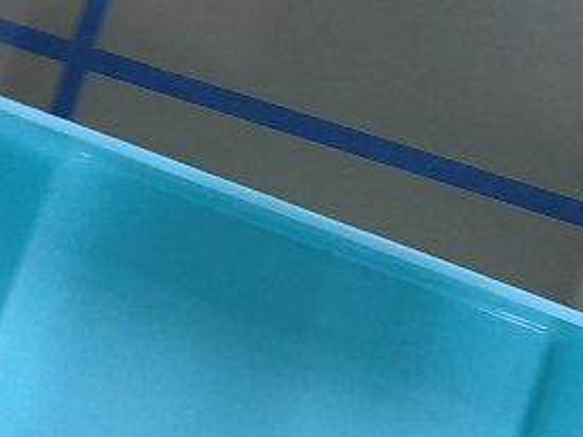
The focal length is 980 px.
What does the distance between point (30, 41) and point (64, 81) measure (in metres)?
0.023

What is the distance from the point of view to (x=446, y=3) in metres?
0.410

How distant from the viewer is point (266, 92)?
419 millimetres

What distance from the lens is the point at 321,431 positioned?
1.333 feet

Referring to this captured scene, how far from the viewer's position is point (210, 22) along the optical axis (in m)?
0.424

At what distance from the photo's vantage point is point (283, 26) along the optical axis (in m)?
0.419

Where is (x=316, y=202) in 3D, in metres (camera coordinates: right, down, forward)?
(0.011, -0.007, 0.414)

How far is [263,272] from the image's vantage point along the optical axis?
16.25 inches

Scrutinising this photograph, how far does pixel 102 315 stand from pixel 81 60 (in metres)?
0.109

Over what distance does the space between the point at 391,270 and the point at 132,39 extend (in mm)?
149

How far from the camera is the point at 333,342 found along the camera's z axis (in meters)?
0.408

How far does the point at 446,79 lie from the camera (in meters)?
0.409

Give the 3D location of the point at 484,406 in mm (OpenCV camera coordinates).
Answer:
(79, 77, 398)

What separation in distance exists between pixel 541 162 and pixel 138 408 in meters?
0.197

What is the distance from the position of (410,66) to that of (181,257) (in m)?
0.126

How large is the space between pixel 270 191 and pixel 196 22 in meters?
0.080

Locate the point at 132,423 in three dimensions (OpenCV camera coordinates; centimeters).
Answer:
(-6.5, 8.5, 41.7)

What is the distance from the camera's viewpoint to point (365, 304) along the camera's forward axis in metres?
0.407
